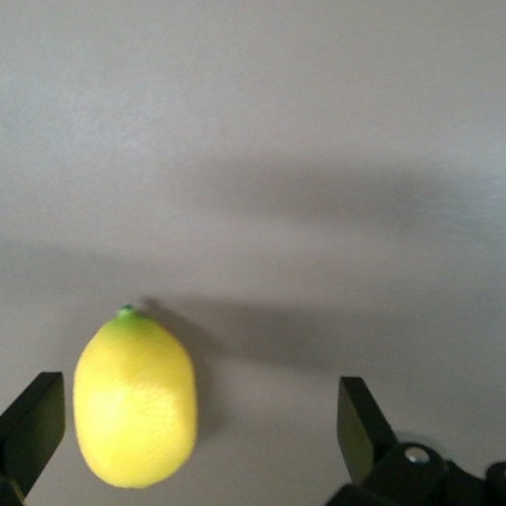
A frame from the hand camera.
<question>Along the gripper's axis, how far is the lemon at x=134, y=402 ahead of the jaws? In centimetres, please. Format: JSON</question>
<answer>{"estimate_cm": 4.9}</answer>
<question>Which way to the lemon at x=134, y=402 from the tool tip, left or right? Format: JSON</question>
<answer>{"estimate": "left"}</answer>
